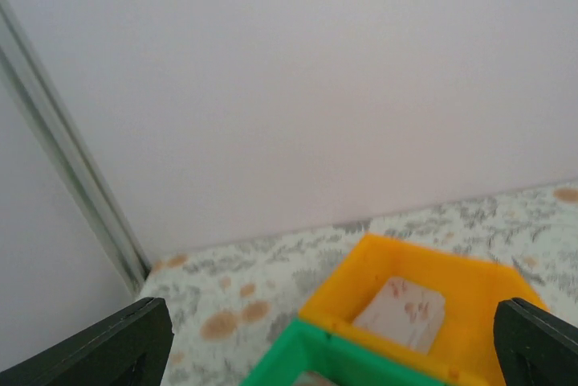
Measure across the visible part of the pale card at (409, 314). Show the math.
Real span ≈ 6.6 cm
Endpoints: (373, 299), (440, 327)
Apparent span = √((440 − 373)² + (327 − 299)²) = 73 px
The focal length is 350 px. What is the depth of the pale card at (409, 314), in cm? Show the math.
Depth = focal length × real span ÷ apparent span = 350 × 6.6 ÷ 73 = 31.6 cm
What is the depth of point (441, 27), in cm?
39.9
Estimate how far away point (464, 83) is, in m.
0.43
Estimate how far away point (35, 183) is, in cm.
37.4
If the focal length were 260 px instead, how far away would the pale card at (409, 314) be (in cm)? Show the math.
Depth = focal length × real span ÷ apparent span = 260 × 6.6 ÷ 73 = 23.5 cm
